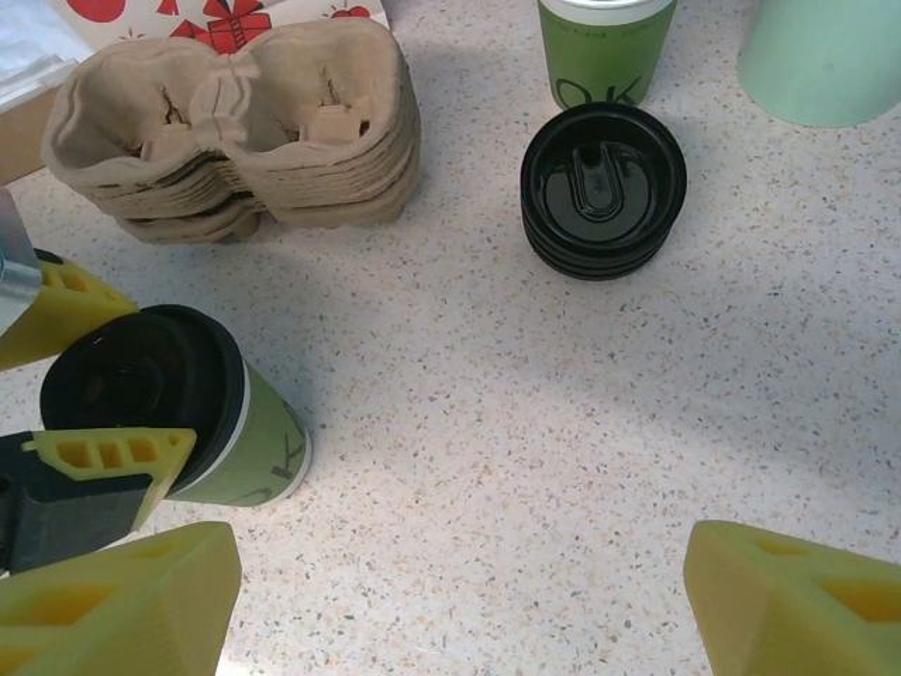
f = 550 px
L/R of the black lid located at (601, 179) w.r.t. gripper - Right.
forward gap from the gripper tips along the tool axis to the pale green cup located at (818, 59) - 28.9 cm.
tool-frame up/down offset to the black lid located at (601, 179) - Up: 1.7 cm.
